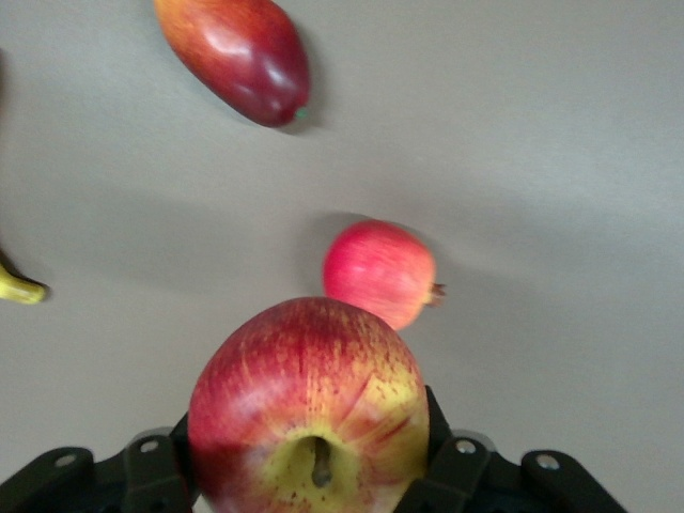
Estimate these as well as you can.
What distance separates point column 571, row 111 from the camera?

299 millimeters

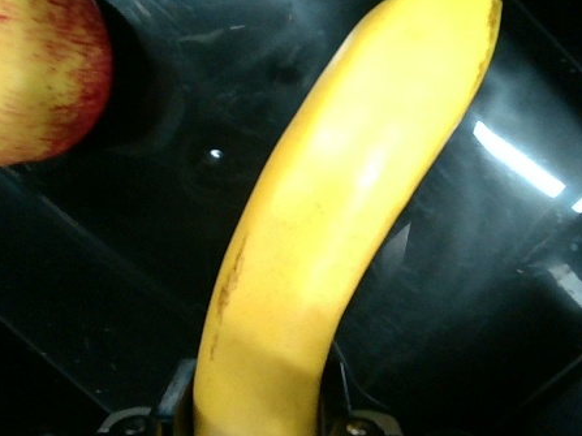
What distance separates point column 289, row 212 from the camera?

127 millimeters

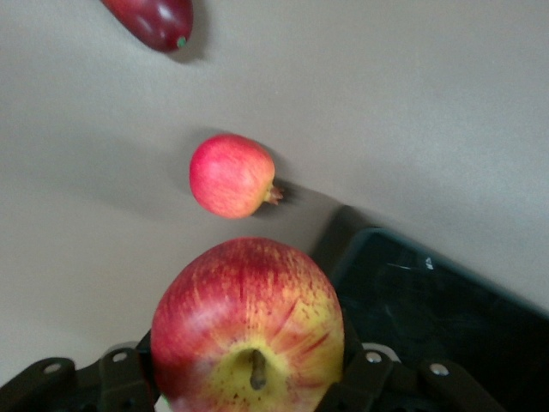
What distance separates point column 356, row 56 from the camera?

315 millimeters

